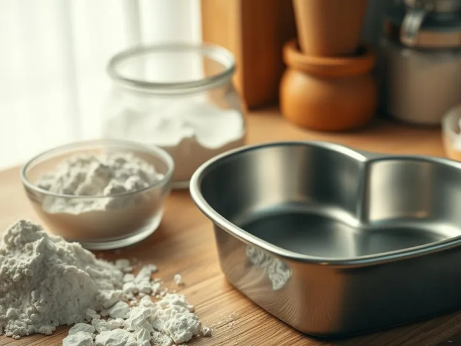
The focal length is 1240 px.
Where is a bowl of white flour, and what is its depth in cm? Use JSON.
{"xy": [101, 190], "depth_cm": 84.8}
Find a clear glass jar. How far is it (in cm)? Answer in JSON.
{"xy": [175, 103], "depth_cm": 94.5}
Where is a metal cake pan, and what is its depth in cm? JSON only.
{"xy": [349, 233], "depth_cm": 87.3}
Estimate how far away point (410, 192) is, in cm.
87.2
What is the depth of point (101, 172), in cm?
85.0
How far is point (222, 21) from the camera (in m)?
1.052
